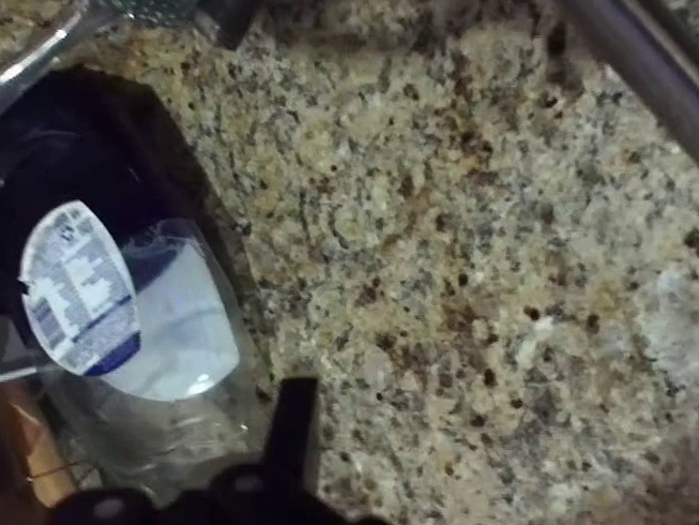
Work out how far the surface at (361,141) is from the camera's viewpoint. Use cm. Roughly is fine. 39 centimeters.
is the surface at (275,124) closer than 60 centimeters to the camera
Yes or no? Yes.
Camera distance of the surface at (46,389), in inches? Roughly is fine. 18 inches.
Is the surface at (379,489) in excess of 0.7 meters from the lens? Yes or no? No.
